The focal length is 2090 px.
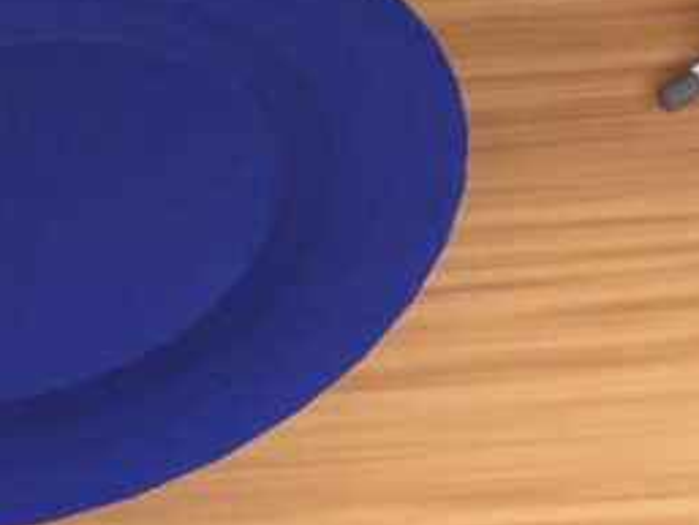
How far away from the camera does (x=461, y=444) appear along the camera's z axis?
0.500m

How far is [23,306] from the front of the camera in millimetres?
546

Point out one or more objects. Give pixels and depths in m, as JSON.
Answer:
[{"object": "plate", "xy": [44, 213], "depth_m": 0.571}]

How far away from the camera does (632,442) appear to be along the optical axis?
0.494 meters

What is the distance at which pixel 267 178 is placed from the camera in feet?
1.874

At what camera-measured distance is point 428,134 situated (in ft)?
1.837

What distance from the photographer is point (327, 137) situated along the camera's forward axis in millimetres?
573

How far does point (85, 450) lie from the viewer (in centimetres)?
49.6
